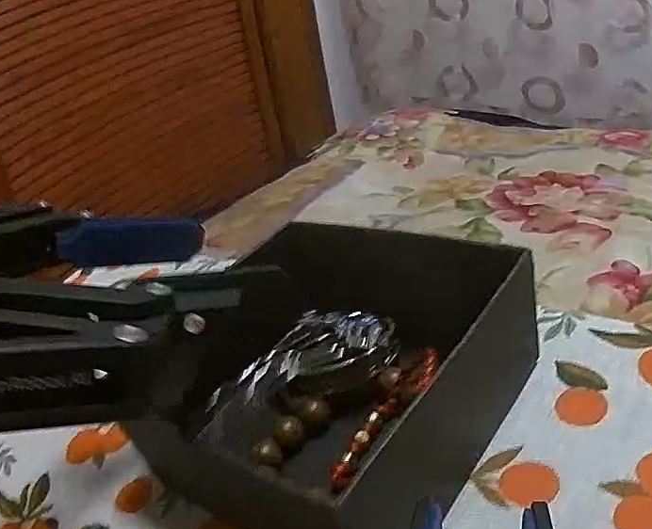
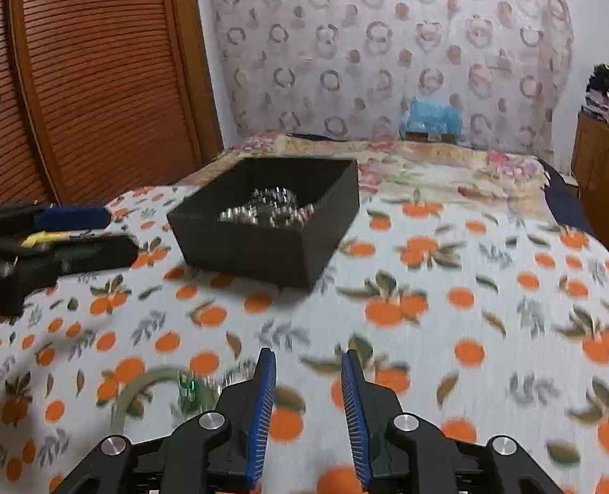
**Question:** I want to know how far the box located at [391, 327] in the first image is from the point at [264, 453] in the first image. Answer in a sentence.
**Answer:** The distance of the box located at [391, 327] in the first image from the point at [264, 453] in the first image is about 0.077 metres.

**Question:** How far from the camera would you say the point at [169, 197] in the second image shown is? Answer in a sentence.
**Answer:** From the lens, the point at [169, 197] in the second image shown is about 0.435 metres away.

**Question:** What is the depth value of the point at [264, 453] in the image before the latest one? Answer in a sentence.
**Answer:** The distance from the camera to the point at [264, 453] in the image before the latest one is 0.225 metres.

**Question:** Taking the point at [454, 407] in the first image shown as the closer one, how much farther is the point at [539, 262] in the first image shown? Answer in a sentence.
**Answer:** The point at [539, 262] in the first image shown is farther from the camera than the point at [454, 407] in the first image shown by 0.644 metres.

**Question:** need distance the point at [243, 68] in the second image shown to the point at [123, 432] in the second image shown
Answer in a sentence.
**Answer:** A straight line from the point at [243, 68] in the second image shown to the point at [123, 432] in the second image shown would be 2.379 metres long.

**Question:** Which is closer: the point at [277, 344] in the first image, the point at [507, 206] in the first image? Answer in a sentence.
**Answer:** Measured from the camera, the closer of the point at [277, 344] in the first image and the point at [507, 206] in the first image is the point at [277, 344] in the first image.

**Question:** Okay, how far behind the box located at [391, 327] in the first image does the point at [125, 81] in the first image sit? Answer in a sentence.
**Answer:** The extra depth of the point at [125, 81] in the first image over the box located at [391, 327] in the first image is 0.817 metres.

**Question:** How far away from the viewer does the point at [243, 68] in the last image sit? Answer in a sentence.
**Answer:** Measured from the camera, the point at [243, 68] in the last image is 2.057 metres away.

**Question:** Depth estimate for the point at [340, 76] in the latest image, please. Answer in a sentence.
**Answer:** The camera is separated from the point at [340, 76] in the latest image by 1.900 metres.

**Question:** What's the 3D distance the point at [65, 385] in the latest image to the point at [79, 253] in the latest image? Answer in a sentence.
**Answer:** The 3D distance between the point at [65, 385] in the latest image and the point at [79, 253] in the latest image comes to 0.149 metres.

